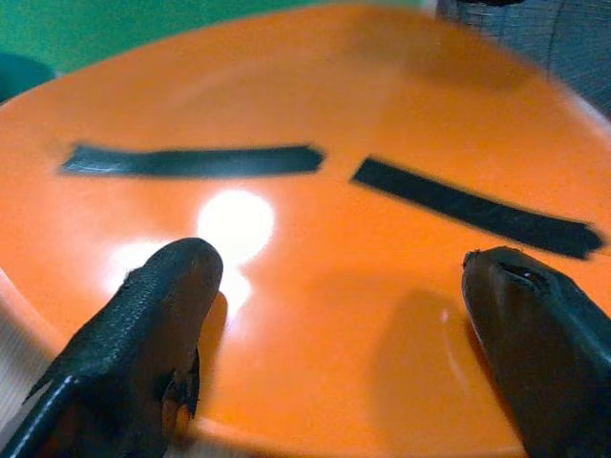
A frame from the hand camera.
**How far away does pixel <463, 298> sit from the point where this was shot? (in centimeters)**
Roughly 10.8cm

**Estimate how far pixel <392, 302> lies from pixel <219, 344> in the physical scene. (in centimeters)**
Roughly 4.7cm

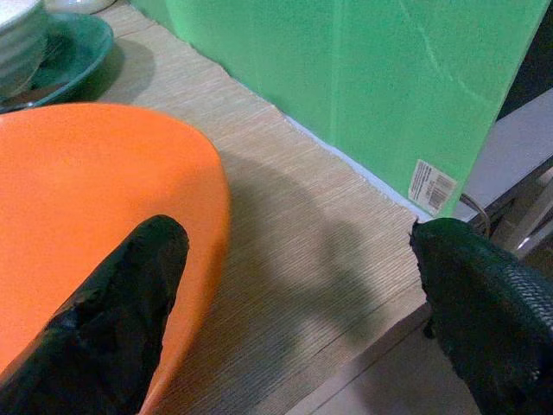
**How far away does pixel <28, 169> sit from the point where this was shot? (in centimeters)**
Roughly 18.6cm

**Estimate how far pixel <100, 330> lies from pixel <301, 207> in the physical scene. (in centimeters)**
Roughly 14.0cm

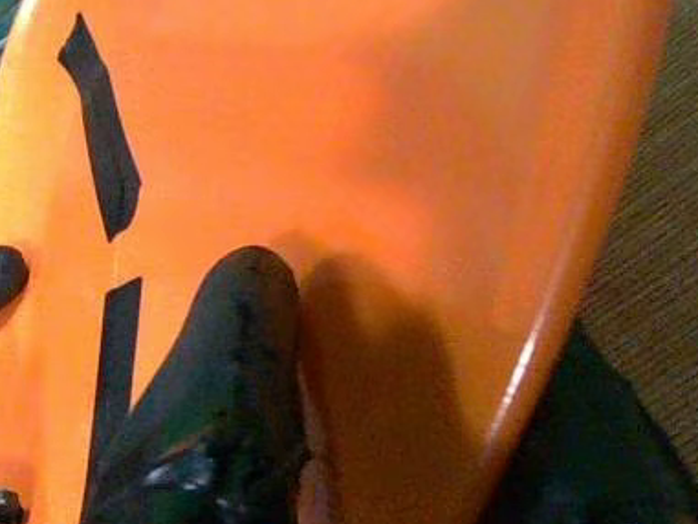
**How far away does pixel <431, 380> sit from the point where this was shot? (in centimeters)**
Roughly 7.4cm

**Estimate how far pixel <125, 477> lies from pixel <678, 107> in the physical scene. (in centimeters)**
Roughly 10.3cm

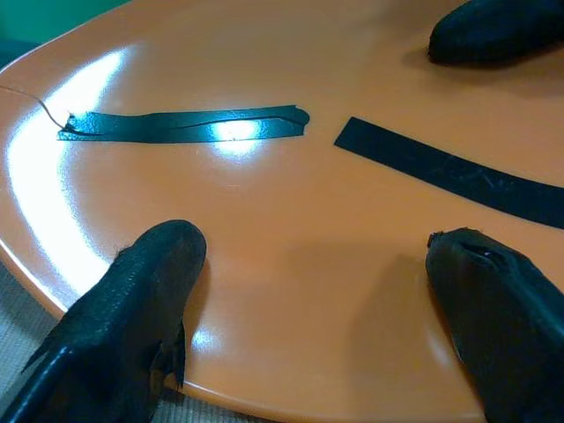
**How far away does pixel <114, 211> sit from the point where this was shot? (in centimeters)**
Roughly 11.8cm

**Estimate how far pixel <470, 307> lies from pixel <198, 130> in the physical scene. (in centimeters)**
Roughly 11.2cm

